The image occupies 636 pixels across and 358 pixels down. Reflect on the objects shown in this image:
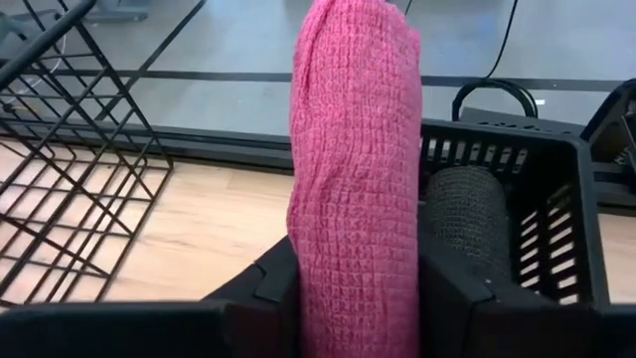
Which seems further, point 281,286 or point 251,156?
point 251,156

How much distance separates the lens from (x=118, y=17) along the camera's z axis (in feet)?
8.142

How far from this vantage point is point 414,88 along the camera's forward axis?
0.082 m

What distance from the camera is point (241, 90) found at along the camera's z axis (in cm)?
168.3

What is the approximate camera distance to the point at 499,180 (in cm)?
16.3

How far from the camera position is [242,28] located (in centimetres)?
206.7

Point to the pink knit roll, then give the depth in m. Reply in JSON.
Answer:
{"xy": [355, 129], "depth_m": 0.074}

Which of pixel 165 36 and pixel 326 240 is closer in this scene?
pixel 326 240

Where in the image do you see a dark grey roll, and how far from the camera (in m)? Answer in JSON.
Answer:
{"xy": [465, 229], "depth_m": 0.139}

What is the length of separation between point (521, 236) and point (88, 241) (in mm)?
267

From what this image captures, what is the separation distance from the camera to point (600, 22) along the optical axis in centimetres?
155.5

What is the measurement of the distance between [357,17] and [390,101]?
0.071ft

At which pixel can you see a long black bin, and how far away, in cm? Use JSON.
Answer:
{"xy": [556, 199], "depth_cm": 14.4}

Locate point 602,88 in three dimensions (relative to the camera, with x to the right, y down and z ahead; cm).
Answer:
(116.1, -38.9, 132.3)

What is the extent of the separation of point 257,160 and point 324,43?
15.3 cm

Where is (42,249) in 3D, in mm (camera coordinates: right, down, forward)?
(-197, 47, 229)

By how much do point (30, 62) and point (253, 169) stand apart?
0.133 metres

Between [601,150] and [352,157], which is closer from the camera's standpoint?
[352,157]

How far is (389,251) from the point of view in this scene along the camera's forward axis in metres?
0.073

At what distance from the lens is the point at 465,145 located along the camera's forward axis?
0.157m
